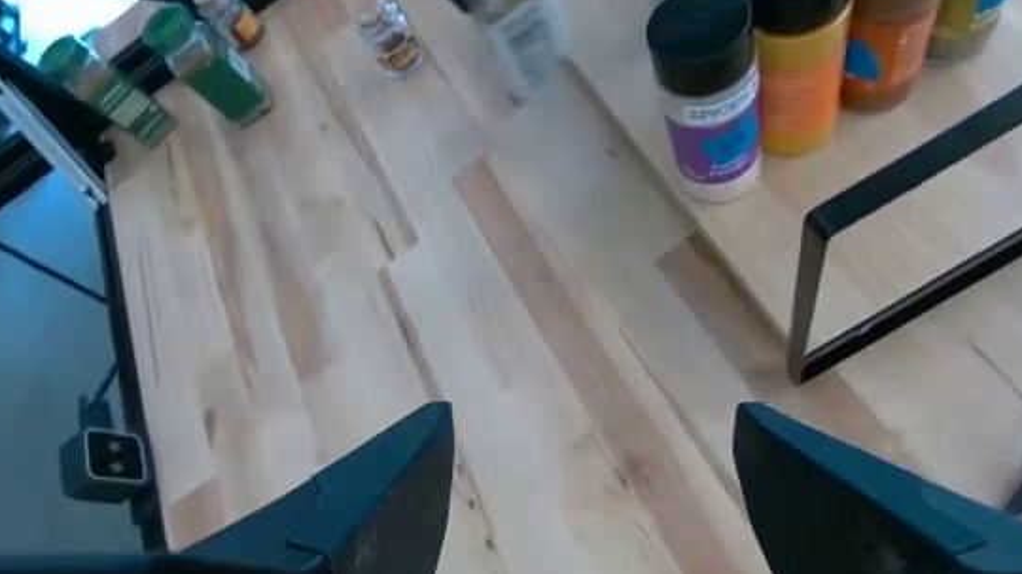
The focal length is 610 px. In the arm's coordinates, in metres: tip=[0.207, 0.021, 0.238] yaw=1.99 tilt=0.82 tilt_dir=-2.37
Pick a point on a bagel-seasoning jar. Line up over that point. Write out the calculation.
Bagel-seasoning jar: pixel (699, 29)
Where the gripper would land: (720, 530)
Gap right in the image ≈ 0.024 m, ignoring height (the point only appears left of the landing spot because of the viewpoint)
Gap up in the image ≈ 0.187 m
Image right, in the arm's axes = (cos(yaw), sin(yaw)) = (cos(1.99), sin(1.99)) = (-0.407, 0.913)
Image up, in the arm's axes = (-sin(yaw), cos(yaw)) = (-0.913, -0.407)
Move = gap right · image right + gap up · image up = 0.024 · (-0.407, 0.913) + 0.187 · (-0.913, -0.407) = (-0.180, -0.054) m
Goal = tip + move = (0.207, 0.021) + (-0.180, -0.054) = (0.027, -0.033) m
Length of the move = √((-0.180)² + (-0.054)²) = 0.188 m
Lined up already (within 0.02 m)? 0.188 ≥ 0.02, so no
